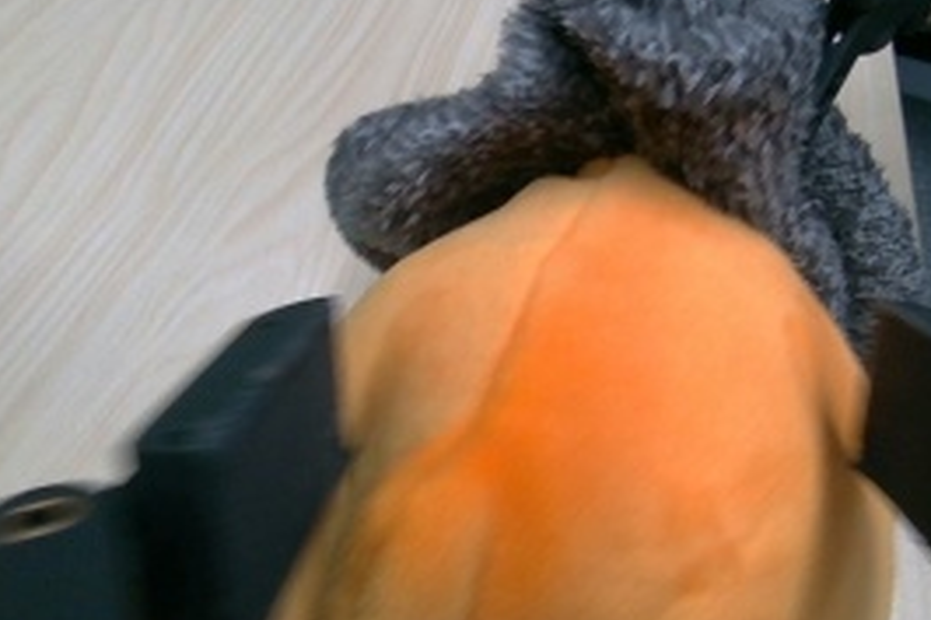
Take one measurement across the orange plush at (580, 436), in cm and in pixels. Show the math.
True span: about 6.4 cm
Endpoints: (344, 436), (859, 436)
Apparent span = 859 - 344 = 515 px
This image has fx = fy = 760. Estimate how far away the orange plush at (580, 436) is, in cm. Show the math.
Depth = focal length * true span / apparent span = 760 * 6.4 / 515 = 9.4 cm
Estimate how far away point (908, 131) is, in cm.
138.7
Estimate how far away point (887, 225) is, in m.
0.16
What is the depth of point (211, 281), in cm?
26.7
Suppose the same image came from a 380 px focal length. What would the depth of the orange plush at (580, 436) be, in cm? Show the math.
Depth = focal length * true span / apparent span = 380 * 6.4 / 515 = 4.7 cm
